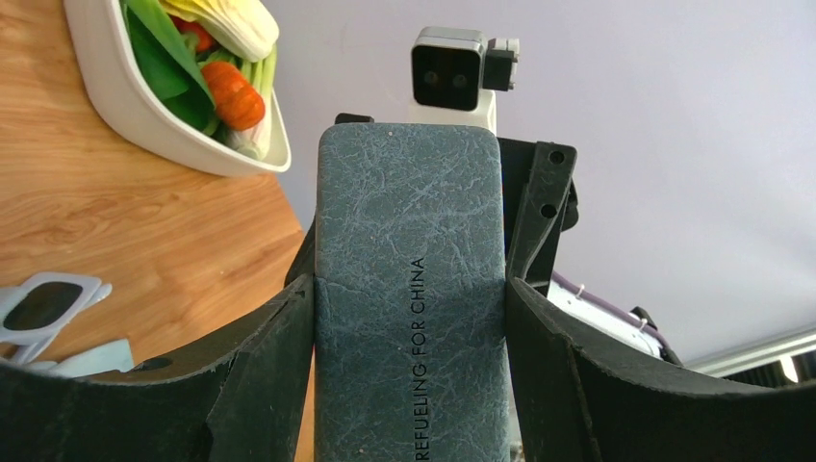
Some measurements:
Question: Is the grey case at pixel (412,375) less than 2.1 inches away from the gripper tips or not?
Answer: yes

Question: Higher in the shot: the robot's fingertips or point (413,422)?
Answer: the robot's fingertips

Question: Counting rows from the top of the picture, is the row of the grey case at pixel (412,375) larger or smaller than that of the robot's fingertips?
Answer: larger

